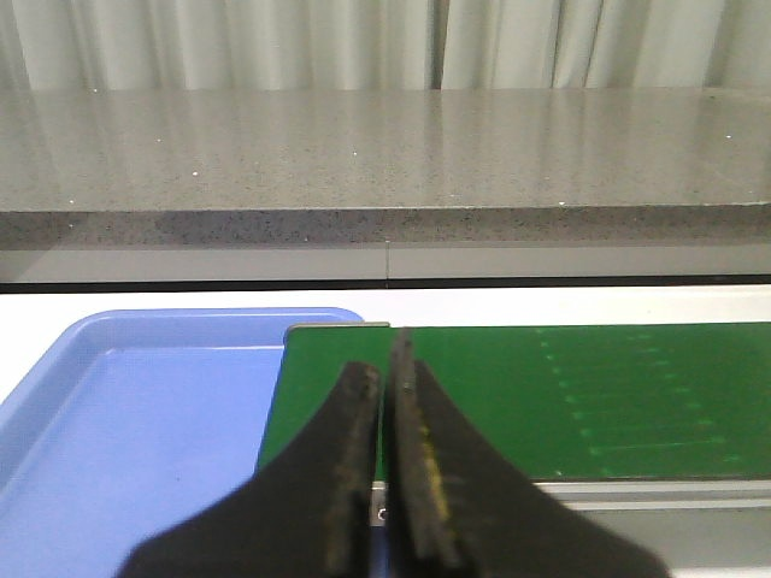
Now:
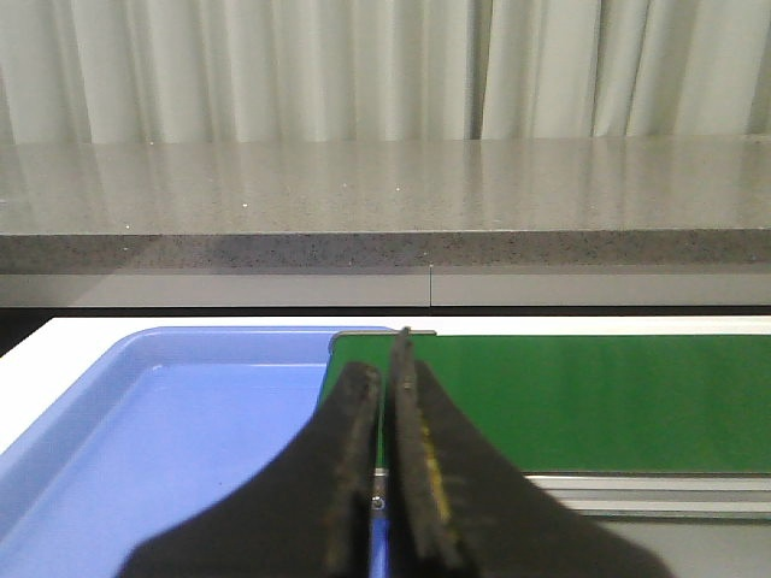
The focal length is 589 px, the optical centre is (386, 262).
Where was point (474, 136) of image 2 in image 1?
[434, 86]
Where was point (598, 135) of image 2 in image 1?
[558, 86]
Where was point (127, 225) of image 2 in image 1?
[71, 200]
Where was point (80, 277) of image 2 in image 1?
[25, 254]
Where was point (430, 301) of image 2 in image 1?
[387, 274]
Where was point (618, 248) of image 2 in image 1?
[570, 224]
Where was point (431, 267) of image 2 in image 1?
[387, 243]
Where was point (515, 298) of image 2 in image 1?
[469, 271]
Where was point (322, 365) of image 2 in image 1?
[278, 347]
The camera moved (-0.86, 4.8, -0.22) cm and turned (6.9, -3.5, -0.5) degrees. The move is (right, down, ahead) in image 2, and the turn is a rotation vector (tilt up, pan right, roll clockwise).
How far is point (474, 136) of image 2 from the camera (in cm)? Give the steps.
In image 1: (434, 86)
Lens distortion: small
Corrected for the turn = (434, 86) rotated by (-6.9, 3.5, 0.5) degrees = (470, 161)
Shift in y = 161 - 136 = 25 px
Pixels from centre = 161 - 262 = -101 px
Depth = (focal length · move down - pixels from centre · move ahead) / shift = (589 · 4.8 - (-101) · (-0.22)) / 25 = (2827.2 - 22.22) / 25 = 2804.98 / 25 = 112.2 cm
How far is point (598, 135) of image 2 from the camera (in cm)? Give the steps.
In image 1: (558, 86)
Lens distortion: small
Corrected for the turn = (558, 86) rotated by (-6.9, 3.5, 0.5) degrees = (594, 160)
Shift in y = 160 - 135 = 25 px
Pixels from centre = 160 - 262 = -102 px
Depth = (focal length · move down - pixels from centre · move ahead) / shift = (589 · 4.8 - (-102) · (-0.22)) / 25 = (2827.2 - 22.44) / 25 = 2804.76 / 25 = 112.2 cm
